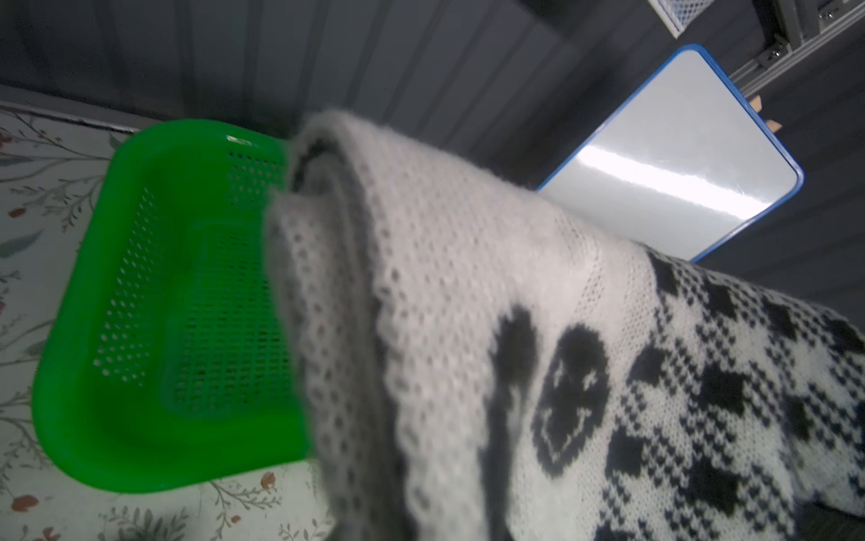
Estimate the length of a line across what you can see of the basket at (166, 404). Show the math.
True size ≈ 24.1 cm
Opposite edges: (148, 129), (174, 487)
Apparent size = √((174 - 148)² + (487 - 129)²) = 359 px
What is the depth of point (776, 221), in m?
0.486
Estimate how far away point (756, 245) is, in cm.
50.5
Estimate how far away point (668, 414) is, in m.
0.139
